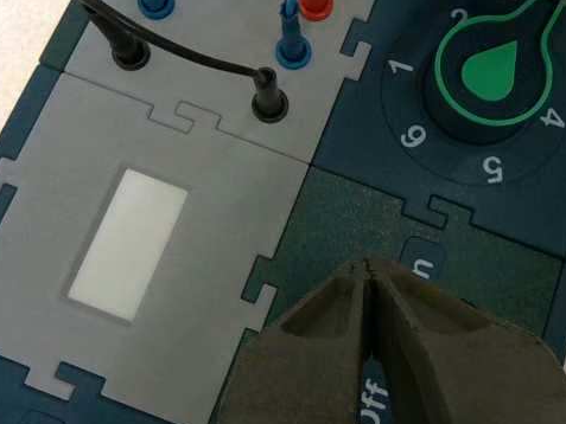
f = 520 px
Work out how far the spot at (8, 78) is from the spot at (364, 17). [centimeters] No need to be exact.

approx 20 cm

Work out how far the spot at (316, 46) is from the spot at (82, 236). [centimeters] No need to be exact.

approx 11 cm

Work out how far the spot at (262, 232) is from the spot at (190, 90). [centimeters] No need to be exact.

approx 6 cm

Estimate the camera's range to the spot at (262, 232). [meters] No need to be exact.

Maybe 0.19 m.

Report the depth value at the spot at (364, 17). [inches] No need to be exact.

Roughly 8 in from the viewpoint.

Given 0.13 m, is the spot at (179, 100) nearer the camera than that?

No.

